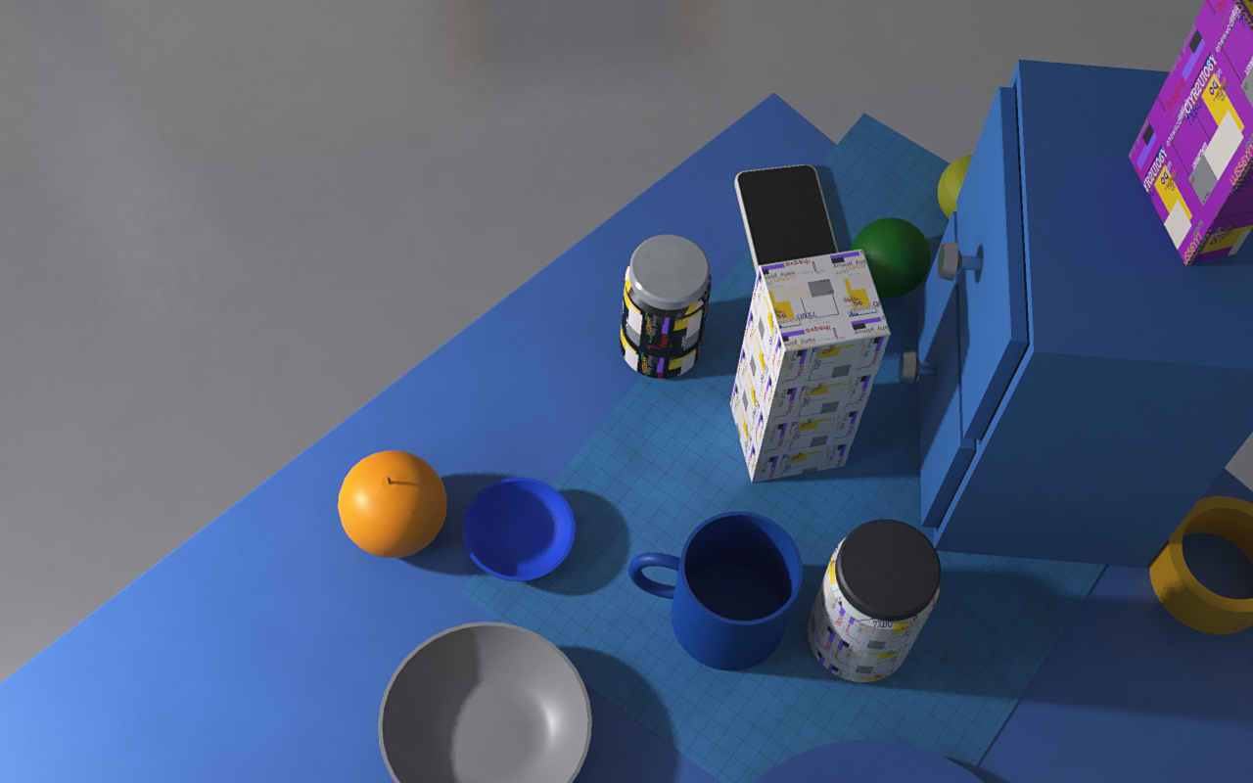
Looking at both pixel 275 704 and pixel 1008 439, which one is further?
pixel 275 704

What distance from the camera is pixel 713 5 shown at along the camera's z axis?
249.1 cm

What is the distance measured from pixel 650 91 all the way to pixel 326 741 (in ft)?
4.403

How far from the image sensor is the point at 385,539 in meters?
1.296

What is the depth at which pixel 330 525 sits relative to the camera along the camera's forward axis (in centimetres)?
135.9

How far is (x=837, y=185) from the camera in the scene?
1.534 m

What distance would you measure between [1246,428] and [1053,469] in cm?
13.5

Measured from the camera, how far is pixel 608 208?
231.6 centimetres

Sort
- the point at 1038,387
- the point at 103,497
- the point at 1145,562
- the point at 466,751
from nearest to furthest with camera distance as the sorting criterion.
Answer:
the point at 1038,387 → the point at 466,751 → the point at 1145,562 → the point at 103,497

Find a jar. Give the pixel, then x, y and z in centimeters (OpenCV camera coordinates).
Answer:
(665,306), at (3.0, -6.5, 133.3)

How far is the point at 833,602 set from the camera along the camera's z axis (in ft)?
4.037

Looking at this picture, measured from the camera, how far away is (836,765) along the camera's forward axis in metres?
1.272

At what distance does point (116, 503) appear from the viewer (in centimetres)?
208.2

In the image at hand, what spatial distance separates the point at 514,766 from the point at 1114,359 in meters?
0.517

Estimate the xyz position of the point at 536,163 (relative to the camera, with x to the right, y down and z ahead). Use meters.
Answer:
(-0.120, -0.306, 2.345)

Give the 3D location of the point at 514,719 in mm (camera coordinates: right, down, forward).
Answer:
(-83, 242, 1287)

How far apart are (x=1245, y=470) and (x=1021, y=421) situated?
111.9cm
